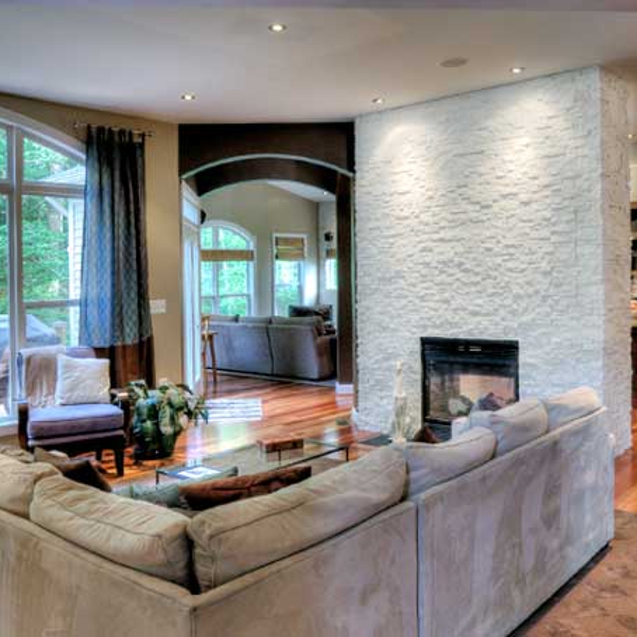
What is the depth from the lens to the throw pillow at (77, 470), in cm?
234.8
